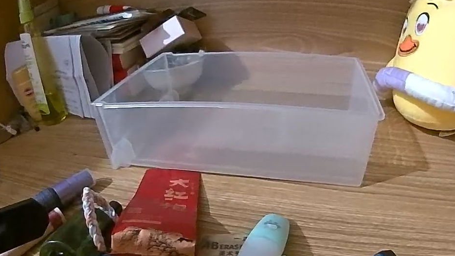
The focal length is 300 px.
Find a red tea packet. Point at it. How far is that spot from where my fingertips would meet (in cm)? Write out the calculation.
Where the fingertips would meet: pixel (243, 252), depth ≈ 12.9 cm
Red tea packet: pixel (153, 234), depth ≈ 18.0 cm
Ahead = object depth - fingertip depth = 18.0 - 12.9 = 5.1 cm
Right of the fingertips ≈ -5.6 cm
Down from the fingertips ≈ 0.4 cm
Total distance = √(ahead² + right² + down²) = √(5.1² + (-5.6)² + 0.4²) = 7.6 cm
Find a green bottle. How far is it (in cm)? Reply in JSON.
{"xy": [69, 247], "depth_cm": 15.6}
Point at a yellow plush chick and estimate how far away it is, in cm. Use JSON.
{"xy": [445, 43], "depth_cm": 24.2}
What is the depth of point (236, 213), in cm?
24.1
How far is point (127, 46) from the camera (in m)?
0.397
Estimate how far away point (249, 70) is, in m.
0.365
